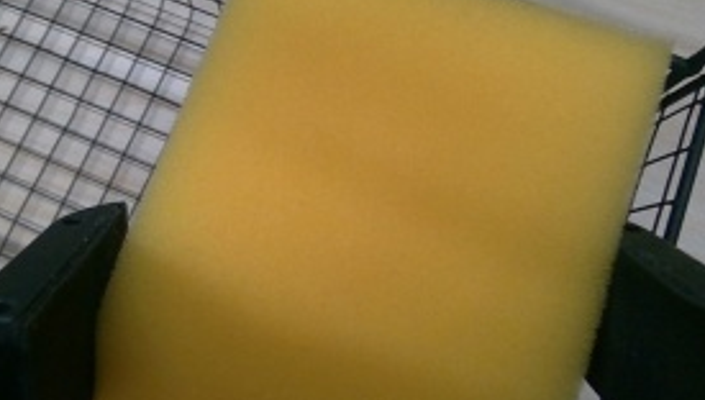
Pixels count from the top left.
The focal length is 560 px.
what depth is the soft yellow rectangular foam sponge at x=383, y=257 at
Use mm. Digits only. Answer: 73
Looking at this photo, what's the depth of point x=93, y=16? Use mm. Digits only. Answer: 223
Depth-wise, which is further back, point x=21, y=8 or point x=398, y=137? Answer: point x=21, y=8
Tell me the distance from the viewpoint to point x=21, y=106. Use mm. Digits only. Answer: 210
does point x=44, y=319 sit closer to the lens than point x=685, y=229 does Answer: Yes
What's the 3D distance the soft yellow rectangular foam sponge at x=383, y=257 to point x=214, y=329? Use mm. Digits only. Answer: 24
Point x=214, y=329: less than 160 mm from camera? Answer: Yes
